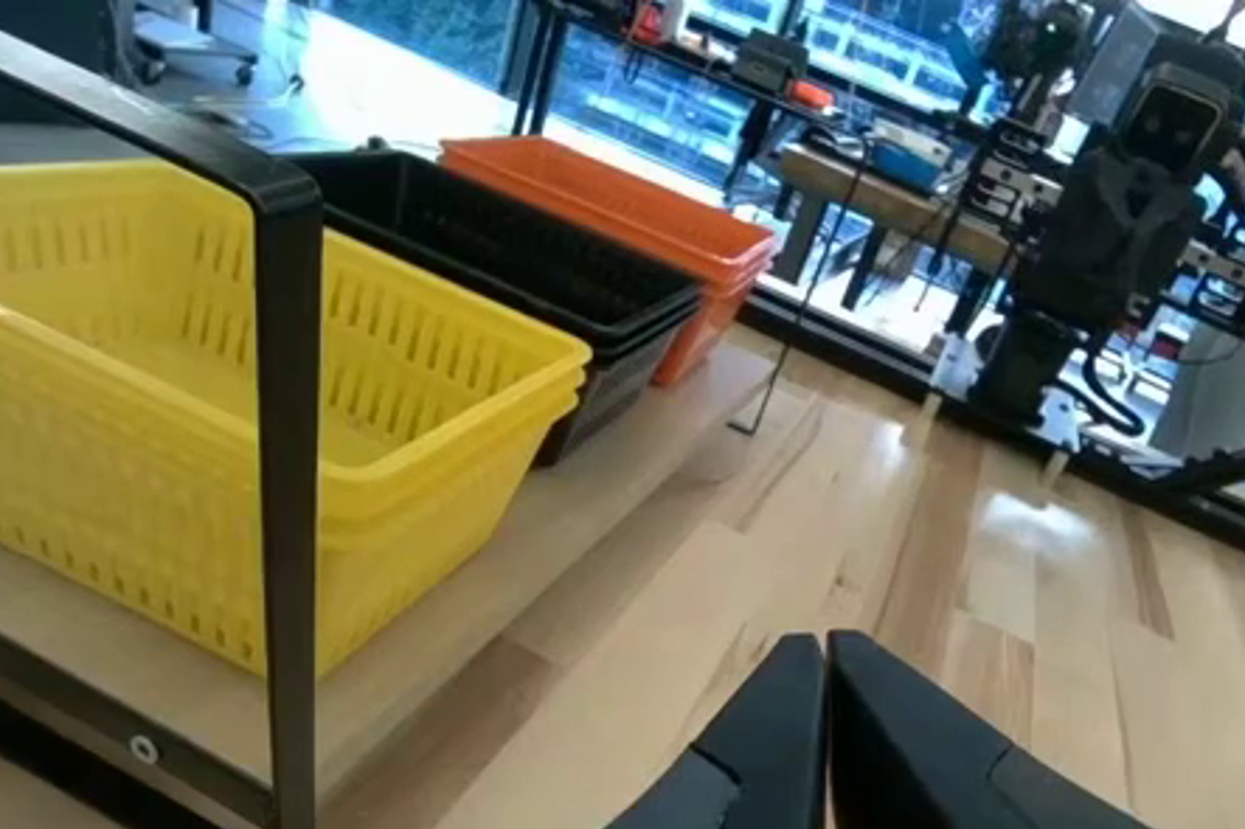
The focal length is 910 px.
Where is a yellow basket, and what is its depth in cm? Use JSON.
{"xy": [43, 282], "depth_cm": 24.9}
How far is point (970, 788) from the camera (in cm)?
6.7
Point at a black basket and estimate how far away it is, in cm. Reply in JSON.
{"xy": [406, 206], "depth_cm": 39.6}
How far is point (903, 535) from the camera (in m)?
0.52
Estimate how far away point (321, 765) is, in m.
0.23
